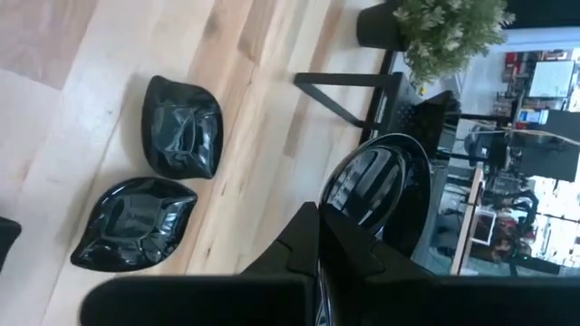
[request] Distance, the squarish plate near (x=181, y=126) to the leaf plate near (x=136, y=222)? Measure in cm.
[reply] Estimated: 9.3 centimeters.
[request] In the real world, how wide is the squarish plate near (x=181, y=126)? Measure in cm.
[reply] Around 7.7 centimeters, I'd say.
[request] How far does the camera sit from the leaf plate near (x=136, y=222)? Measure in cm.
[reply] 25.1 centimeters, roughly.
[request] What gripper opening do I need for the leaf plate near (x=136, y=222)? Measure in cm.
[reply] The leaf plate near (x=136, y=222): about 8.2 centimeters.
